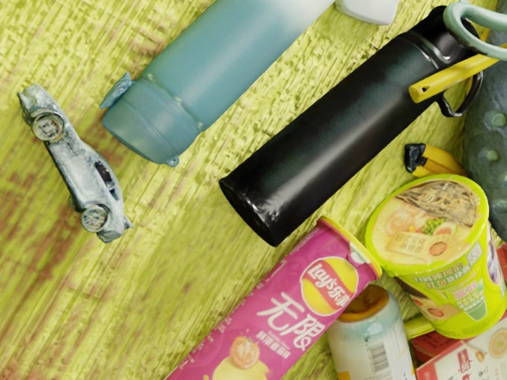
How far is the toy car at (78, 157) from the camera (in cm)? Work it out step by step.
Edge pixels: (34, 83), (118, 237)
True span parallel to the image plane ≈ 12.0 cm
Span in the image = √((118 - 34)² + (237 - 83)²) = 175 px
Focal length ≈ 790 px
Distance from the camera = focal length · true span / span in the image = 790 · 12.0 / 175 = 54.2 cm
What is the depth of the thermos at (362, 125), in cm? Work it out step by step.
Edge pixels: (242, 219), (455, 40)
True span parallel to the image plane ≈ 22.8 cm
Span in the image = √((455 - 242)² + (219 - 40)²) = 278 px
Distance from the camera = focal length · true span / span in the image = 790 · 22.8 / 278 = 64.8 cm
